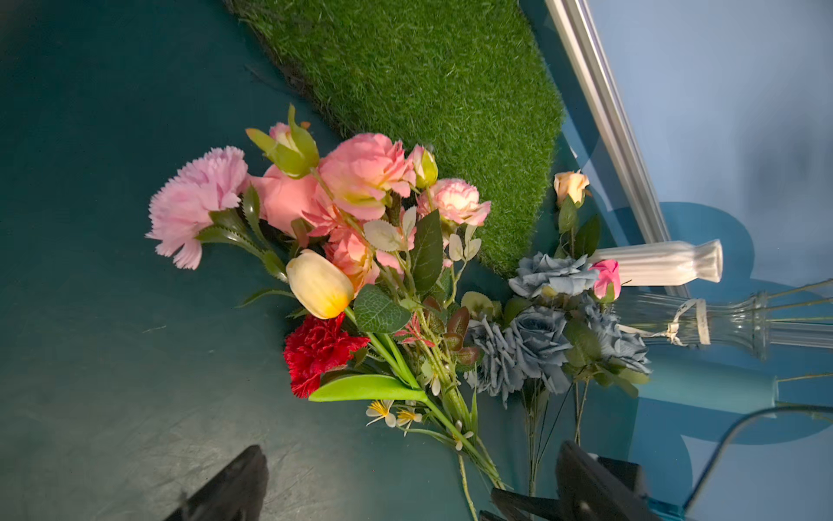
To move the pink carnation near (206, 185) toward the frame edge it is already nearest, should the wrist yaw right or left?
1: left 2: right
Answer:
2
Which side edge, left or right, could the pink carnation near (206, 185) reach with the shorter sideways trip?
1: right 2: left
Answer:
2
